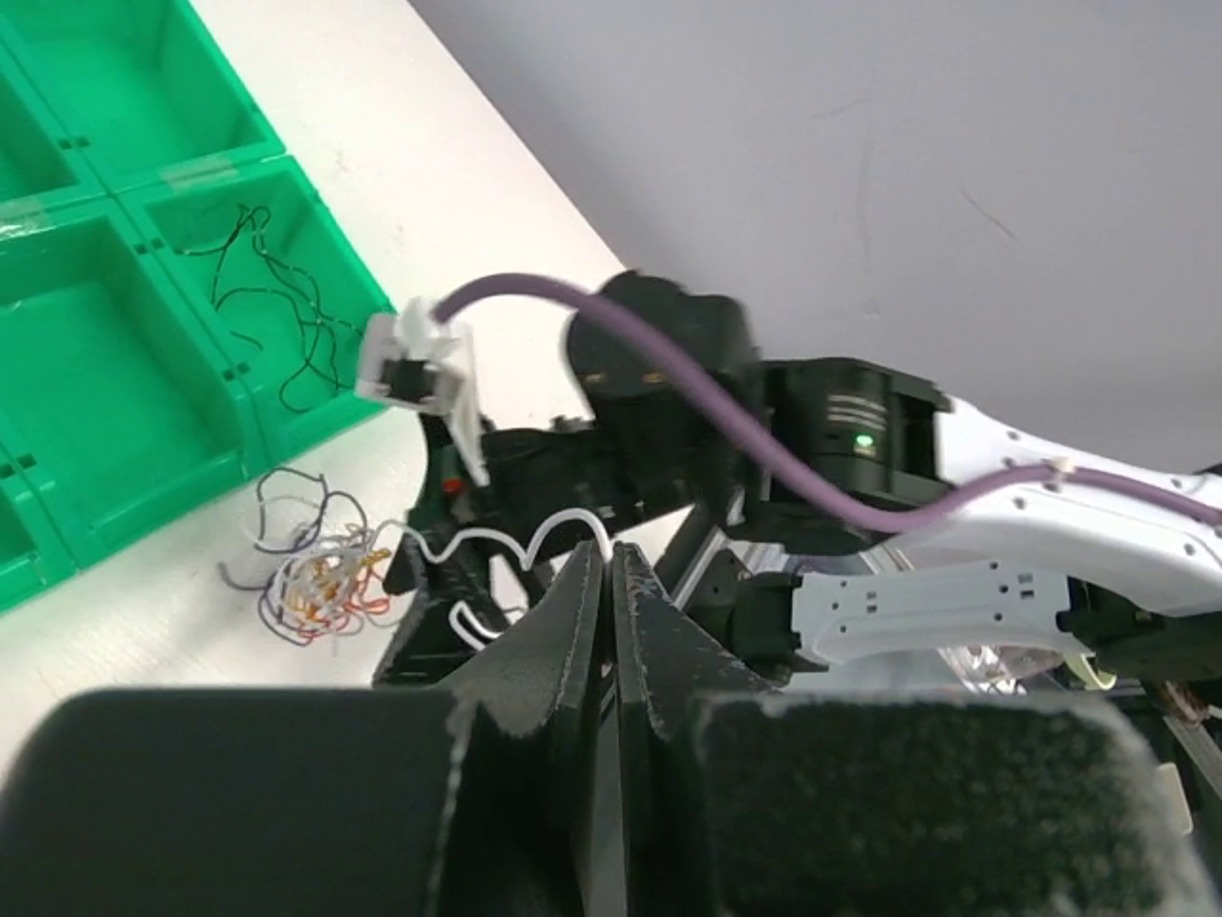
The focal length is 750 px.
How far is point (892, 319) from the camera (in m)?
0.742
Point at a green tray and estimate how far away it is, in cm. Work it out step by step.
Position in the image: (184, 220)
Endpoints: (211, 177), (354, 421)
Apparent size = √((354 − 211)² + (421 − 177)²) = 283 px
True size ≈ 18.0 cm
Distance = focal length × true size / apparent size = 750 × 18.0 / 283 = 47.7 cm
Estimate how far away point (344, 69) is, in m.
0.654
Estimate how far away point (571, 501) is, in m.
0.328
